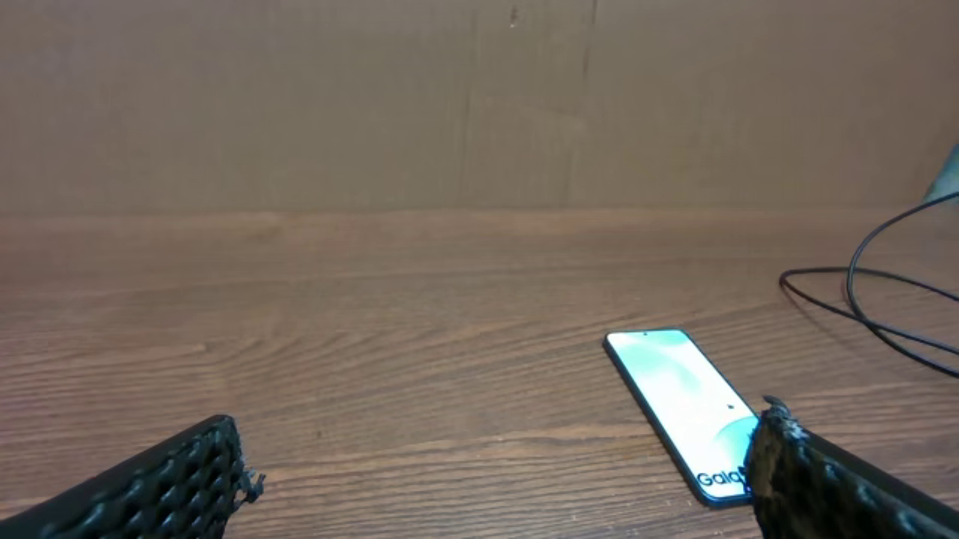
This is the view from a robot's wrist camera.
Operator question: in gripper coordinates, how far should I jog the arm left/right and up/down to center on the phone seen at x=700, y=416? 151 mm to the right, 163 mm down
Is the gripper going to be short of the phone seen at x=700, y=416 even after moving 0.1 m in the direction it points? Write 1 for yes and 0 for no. 1
